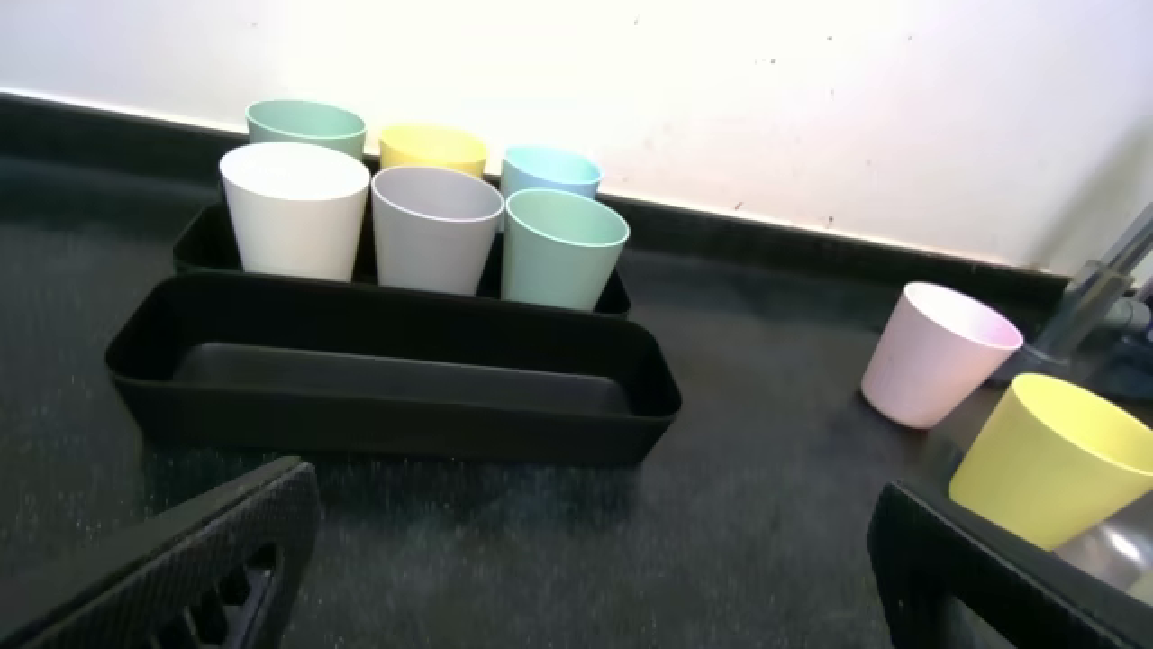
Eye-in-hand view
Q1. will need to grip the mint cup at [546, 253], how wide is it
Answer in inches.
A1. 2.6 inches

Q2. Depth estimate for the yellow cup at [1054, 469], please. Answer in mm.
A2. 295 millimetres

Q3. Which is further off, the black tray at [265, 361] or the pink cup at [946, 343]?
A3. the pink cup

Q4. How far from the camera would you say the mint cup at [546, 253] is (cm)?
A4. 33.0 centimetres

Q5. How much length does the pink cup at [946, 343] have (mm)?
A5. 100 millimetres

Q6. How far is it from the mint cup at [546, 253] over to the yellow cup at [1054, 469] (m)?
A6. 0.286 metres

